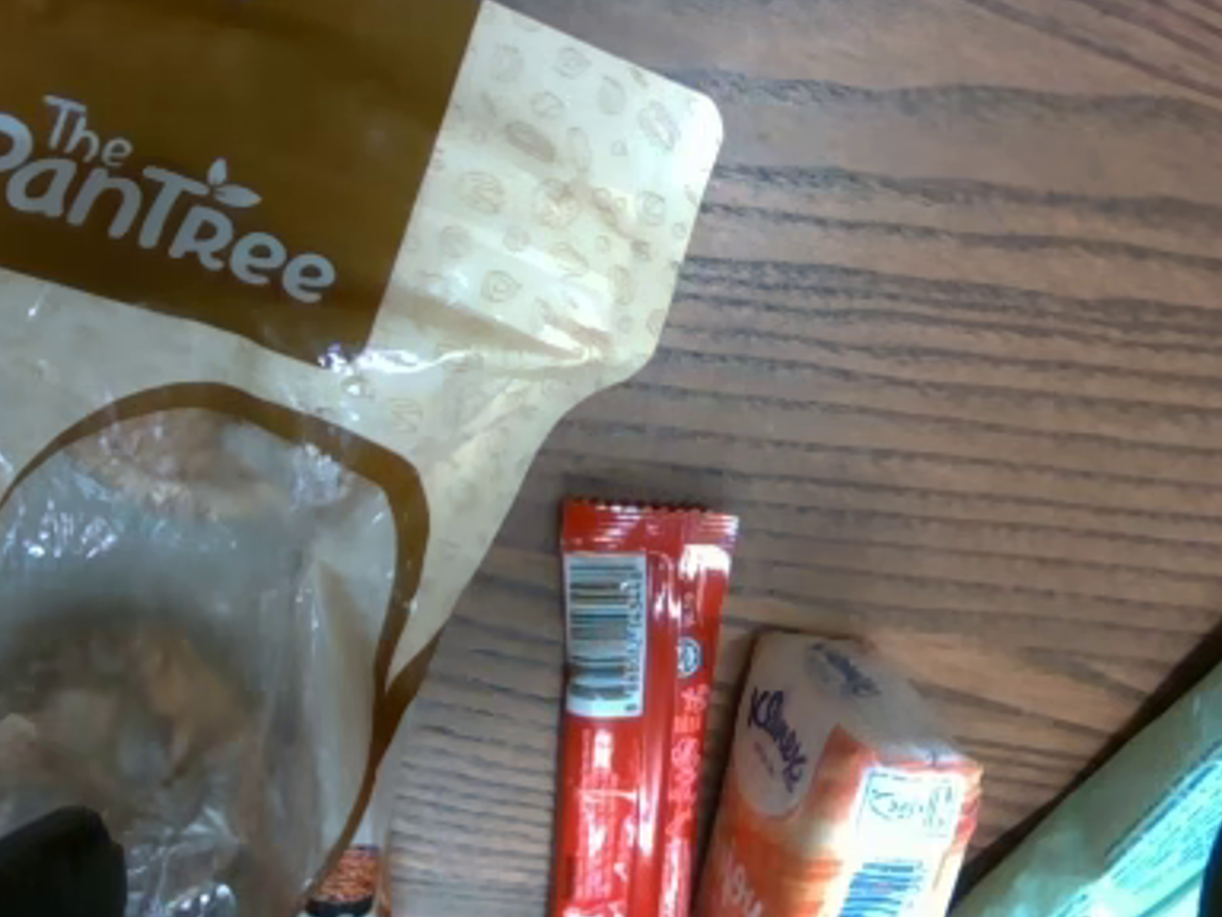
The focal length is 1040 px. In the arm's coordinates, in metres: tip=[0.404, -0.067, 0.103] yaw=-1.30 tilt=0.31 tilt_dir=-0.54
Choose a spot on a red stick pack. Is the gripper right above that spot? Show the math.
Red stick pack: pixel (641, 552)
Going straight down, the gripper lands at: (512, 542)
Gap right in the picture ≈ 0.023 m
Gap up in the picture ≈ -0.001 m
Picture right, in the arm's axes = (cos(yaw), sin(yaw)) = (cos(-1.30), sin(-1.30)) = (0.267, -0.964)
Picture up, in the arm's axes = (-sin(yaw), cos(yaw)) = (0.964, 0.267)
Move = gap right · picture right + gap up · picture up = 0.023 · (0.267, -0.964) + (-0.001) · (0.964, 0.267) = (0.005, -0.022) m
Target = tip + move = (0.404, -0.067) + (0.005, -0.022) = (0.409, -0.089) m
Length of the move = √(0.005² + (-0.022)²) = 0.023 m
Lined up (within 0.02 m)? 0.023 ≥ 0.02, so no
